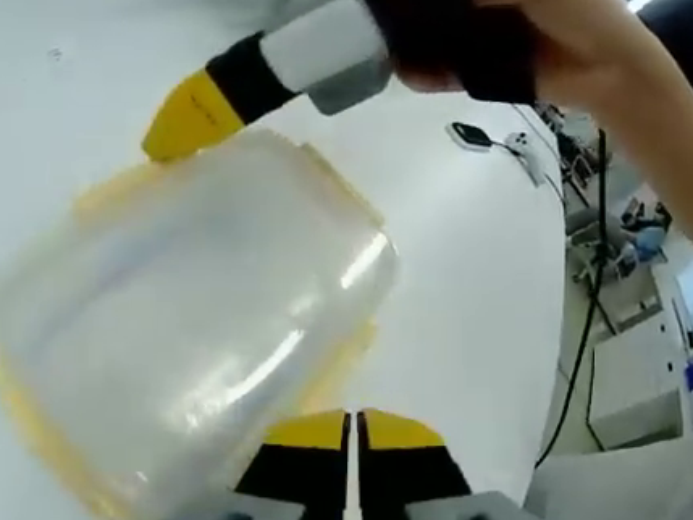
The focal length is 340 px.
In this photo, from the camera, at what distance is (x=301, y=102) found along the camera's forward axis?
32.7 centimetres

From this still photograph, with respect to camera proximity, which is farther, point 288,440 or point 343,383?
point 343,383

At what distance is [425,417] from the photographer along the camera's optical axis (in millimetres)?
220

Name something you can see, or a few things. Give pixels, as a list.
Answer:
- clear plastic container (191,320)

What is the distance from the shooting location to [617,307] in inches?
85.15

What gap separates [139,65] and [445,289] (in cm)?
35.5

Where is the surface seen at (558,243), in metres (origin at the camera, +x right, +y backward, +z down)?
(0.380, -0.527, -0.029)

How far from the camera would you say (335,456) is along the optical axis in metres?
0.081

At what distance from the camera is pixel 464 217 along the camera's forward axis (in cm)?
37.9

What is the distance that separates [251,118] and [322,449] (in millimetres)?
94

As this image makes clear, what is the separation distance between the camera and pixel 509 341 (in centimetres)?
31.3

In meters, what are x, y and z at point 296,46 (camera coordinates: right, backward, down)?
(-0.012, -0.070, -0.052)

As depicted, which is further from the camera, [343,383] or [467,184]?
[467,184]

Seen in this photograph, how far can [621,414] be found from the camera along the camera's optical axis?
1415 mm

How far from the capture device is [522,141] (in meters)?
0.618

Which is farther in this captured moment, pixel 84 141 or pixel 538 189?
pixel 538 189

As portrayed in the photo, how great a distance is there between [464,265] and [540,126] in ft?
3.544

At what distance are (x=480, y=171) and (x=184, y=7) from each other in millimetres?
489
